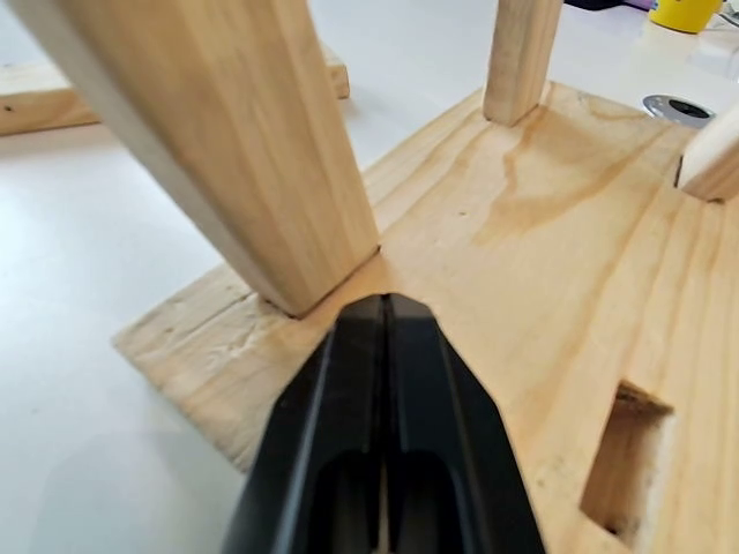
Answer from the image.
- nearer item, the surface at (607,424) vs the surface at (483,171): surface at (607,424)
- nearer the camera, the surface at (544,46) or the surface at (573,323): surface at (573,323)
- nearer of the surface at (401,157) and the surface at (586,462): surface at (586,462)
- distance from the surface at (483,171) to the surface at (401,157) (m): 0.036
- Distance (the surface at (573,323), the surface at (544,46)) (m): 0.143
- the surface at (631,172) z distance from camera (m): 0.150
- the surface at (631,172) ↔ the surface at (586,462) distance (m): 0.130
